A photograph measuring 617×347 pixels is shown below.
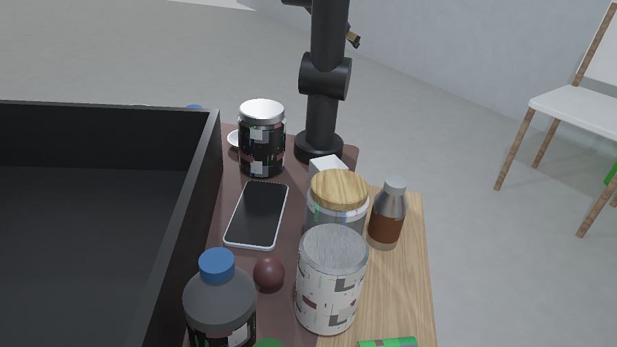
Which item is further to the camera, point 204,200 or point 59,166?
point 59,166

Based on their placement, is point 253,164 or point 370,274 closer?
point 370,274

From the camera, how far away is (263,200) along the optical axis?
1.984 feet

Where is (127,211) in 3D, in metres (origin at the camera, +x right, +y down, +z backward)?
(-0.274, 0.057, -0.568)

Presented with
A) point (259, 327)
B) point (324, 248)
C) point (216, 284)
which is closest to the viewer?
point (216, 284)

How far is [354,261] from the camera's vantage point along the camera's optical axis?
37.5cm

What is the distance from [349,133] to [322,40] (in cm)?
160.6

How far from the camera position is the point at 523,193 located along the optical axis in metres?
1.801

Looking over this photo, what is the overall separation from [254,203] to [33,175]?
1.232 ft

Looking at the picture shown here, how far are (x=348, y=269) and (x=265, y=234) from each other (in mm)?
202

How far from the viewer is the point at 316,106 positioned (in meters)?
0.663

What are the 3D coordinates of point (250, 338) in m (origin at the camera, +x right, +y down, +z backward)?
(-0.056, 0.159, -0.361)

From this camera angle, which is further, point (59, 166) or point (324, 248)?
point (59, 166)

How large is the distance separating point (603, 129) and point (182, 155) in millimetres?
1506

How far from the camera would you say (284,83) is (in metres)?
2.744

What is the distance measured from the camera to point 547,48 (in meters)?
2.235

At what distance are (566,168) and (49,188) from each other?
7.584 ft

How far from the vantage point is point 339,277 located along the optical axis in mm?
366

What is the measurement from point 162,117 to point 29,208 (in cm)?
23.5

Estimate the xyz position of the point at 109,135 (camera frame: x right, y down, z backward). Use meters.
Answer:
(-0.327, -0.063, -0.616)

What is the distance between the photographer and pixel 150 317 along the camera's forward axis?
0.297 metres

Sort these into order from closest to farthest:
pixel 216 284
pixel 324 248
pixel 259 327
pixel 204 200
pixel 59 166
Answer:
pixel 216 284, pixel 324 248, pixel 259 327, pixel 204 200, pixel 59 166

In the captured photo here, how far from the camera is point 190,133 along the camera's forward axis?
62.1cm
